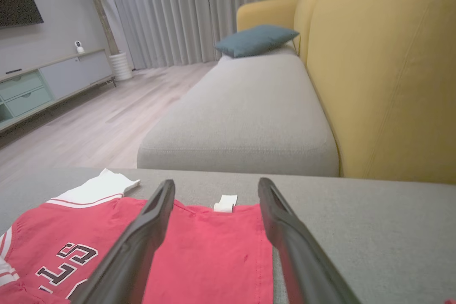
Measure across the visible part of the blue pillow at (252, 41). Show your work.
Actual size ~ 49.7 cm
Endpoints: (221, 52), (291, 29)
Apparent size = sqrt((291 - 221)**2 + (52 - 29)**2) = 74 px
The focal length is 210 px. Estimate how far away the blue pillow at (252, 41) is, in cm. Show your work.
Depth = focal length * actual size / apparent size = 210 * 49.7 / 74 = 141.0 cm
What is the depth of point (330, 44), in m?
0.662
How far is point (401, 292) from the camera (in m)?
0.184
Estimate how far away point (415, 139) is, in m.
0.343
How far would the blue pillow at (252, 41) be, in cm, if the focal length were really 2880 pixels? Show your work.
Depth = focal length * actual size / apparent size = 2880 * 49.7 / 74 = 1934.3 cm
